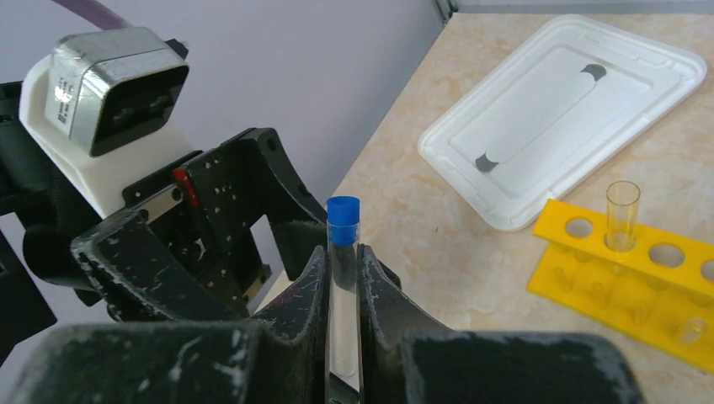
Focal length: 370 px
For the white lid seen at x=591, y=80, the width is 11.8 inches.
Seen from the camera, the yellow tube rack lies at a depth of 13.2 inches.
